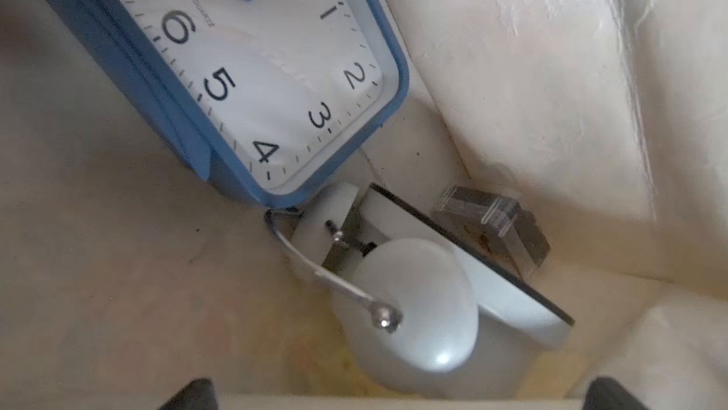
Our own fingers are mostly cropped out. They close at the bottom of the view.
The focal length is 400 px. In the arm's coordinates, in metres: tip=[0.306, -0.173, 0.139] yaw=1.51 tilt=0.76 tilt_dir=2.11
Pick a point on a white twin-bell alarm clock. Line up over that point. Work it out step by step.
White twin-bell alarm clock: pixel (415, 311)
Where the gripper would land: (248, 278)
Error right in the picture ≈ 0.027 m
Error up in the picture ≈ 0.008 m, ignoring height (the point only appears below the landing spot because of the viewpoint)
Picture right, in the arm's axes = (cos(yaw), sin(yaw)) = (cos(1.51), sin(1.51)) = (0.061, 0.998)
Picture up, in the arm's axes = (-sin(yaw), cos(yaw)) = (-0.998, 0.061)
Move = error right × picture right + error up × picture up = 0.027 × (0.061, 0.998) + 0.008 × (-0.998, 0.061) = (-0.006, 0.027) m
New position = tip + move = (0.306, -0.173) + (-0.006, 0.027) = (0.300, -0.146) m
Length of the move = √((-0.006)² + 0.027²) = 0.028 m
Lined up to begin with (within 0.02 m)? 0.028 ≥ 0.02, so no
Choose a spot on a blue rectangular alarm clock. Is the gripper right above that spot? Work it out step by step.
Blue rectangular alarm clock: pixel (220, 13)
Where the gripper would land: (248, 278)
Error right in the picture ≈ -0.014 m
Error up in the picture ≈ 0.105 m
Picture right, in the arm's axes = (cos(yaw), sin(yaw)) = (cos(1.51), sin(1.51)) = (0.061, 0.998)
Picture up, in the arm's axes = (-sin(yaw), cos(yaw)) = (-0.998, 0.061)
Move = error right × picture right + error up × picture up = -0.014 × (0.061, 0.998) + 0.105 × (-0.998, 0.061) = (-0.106, -0.008) m
New position = tip + move = (0.306, -0.173) + (-0.106, -0.008) = (0.200, -0.181) m
Length of the move = √((-0.106)² + (-0.008)²) = 0.106 m
Lined up (within 0.02 m)? 0.106 ≥ 0.02, so no
